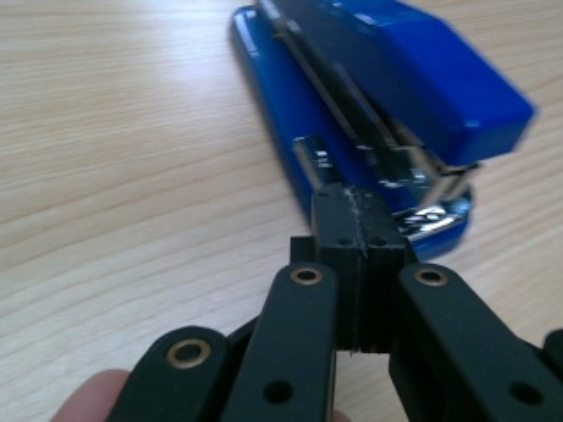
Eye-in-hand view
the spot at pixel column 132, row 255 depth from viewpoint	0.117 m
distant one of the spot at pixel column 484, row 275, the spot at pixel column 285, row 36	The spot at pixel column 285, row 36
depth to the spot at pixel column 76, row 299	0.109 m
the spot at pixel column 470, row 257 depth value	0.133 m
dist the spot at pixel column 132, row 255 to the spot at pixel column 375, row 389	0.081 m
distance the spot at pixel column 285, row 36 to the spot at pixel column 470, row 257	0.116 m
